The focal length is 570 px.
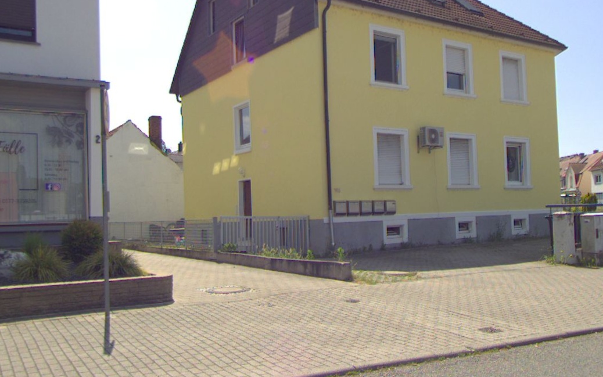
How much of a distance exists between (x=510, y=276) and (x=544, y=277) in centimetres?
54

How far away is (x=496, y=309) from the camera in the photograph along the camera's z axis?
302 inches

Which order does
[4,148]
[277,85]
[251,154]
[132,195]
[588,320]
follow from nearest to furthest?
[588,320], [4,148], [277,85], [251,154], [132,195]

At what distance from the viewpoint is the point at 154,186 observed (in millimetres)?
29222

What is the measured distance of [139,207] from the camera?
29.0 m

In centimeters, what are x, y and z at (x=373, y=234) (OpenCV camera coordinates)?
(216, 134, 1727)

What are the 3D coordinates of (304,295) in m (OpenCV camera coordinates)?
(0.05, 1.56, 8.69)

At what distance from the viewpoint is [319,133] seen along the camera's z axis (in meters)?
16.4

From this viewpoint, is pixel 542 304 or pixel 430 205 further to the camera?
pixel 430 205

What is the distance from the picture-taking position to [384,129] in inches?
711

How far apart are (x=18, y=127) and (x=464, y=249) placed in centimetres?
1128

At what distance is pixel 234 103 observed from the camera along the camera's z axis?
2072cm

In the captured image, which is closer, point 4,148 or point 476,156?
point 4,148

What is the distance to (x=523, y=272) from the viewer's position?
10.8 metres

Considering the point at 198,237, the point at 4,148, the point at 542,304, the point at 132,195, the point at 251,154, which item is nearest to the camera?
the point at 542,304

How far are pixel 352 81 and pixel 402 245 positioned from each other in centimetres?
491

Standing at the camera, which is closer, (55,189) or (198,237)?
(55,189)

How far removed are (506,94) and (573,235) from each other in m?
8.61

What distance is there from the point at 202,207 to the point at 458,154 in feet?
32.6

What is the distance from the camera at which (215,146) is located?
2176cm

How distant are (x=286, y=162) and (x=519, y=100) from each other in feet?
32.2

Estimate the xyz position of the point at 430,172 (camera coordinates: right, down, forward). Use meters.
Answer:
(4.22, -0.50, 18.91)

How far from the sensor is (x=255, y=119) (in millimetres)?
19188
